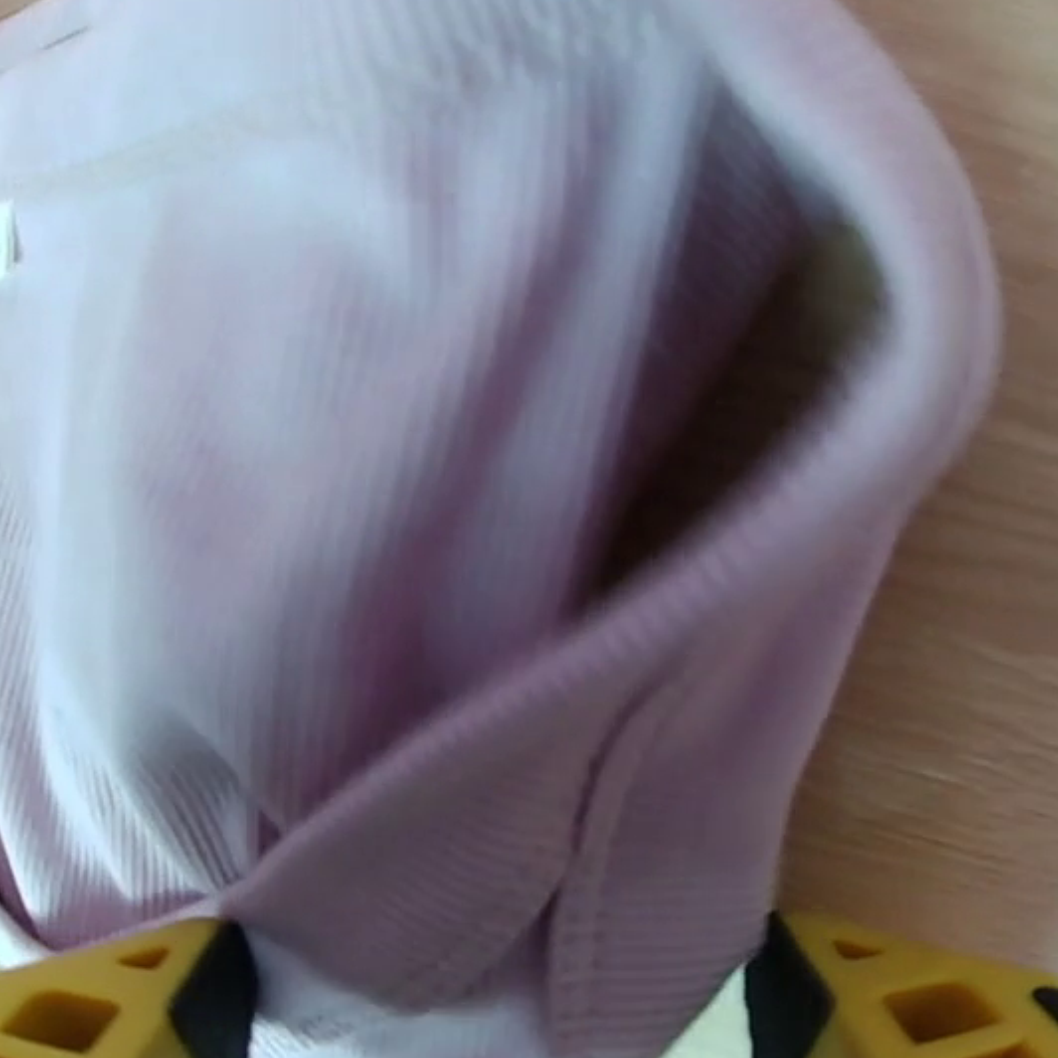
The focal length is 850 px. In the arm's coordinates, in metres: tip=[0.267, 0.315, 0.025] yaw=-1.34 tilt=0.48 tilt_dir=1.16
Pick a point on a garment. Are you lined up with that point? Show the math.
Garment: at (424, 579)
Where the gripper would land: (511, 965)
Gap right in the image ≈ -0.011 m
Gap up in the image ≈ 0.045 m
Image right, in the arm's axes = (cos(yaw), sin(yaw)) = (cos(-1.34), sin(-1.34)) = (0.229, -0.973)
Image up, in the arm's axes = (-sin(yaw), cos(yaw)) = (0.973, 0.229)
Move = gap right × image right + gap up × image up = -0.011 × (0.229, -0.973) + 0.045 × (0.973, 0.229) = (0.041, 0.021) m
New position = tip + move = (0.267, 0.315) + (0.041, 0.021) = (0.308, 0.336) m
Length of the move = √(0.041² + 0.021²) = 0.046 m
Lined up (within 0.02 m)? 0.046 ≥ 0.02, so no
